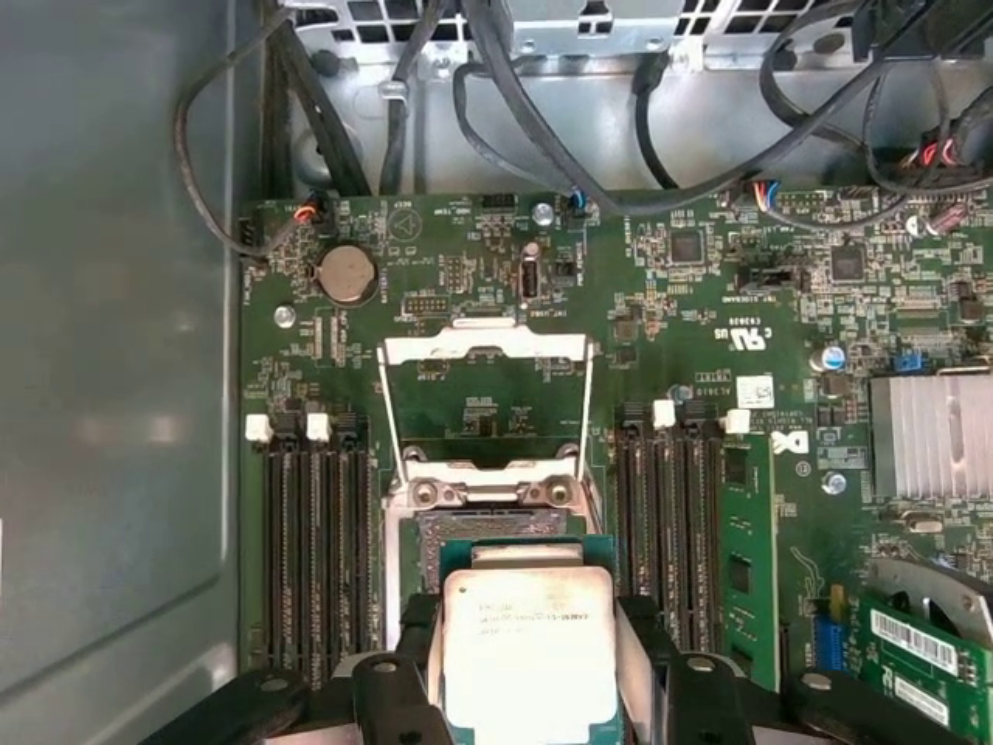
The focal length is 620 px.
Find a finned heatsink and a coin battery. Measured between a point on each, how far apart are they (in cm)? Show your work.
Finned heatsink: at (931, 436), depth ≈ 20.5 cm
Coin battery: at (345, 275), depth ≈ 21.8 cm
Difference across the image ≈ 20.8 cm
Depth difference = 21.8 − 20.5 = 1.3 cm
Distance = √(difference across the image² + depth difference²) = √(20.8² + 1.3²) = 20.8 cm
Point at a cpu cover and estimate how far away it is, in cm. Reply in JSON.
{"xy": [484, 346], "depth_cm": 22.1}
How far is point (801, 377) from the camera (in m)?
0.219
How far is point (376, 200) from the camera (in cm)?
22.6
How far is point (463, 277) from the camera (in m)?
0.223
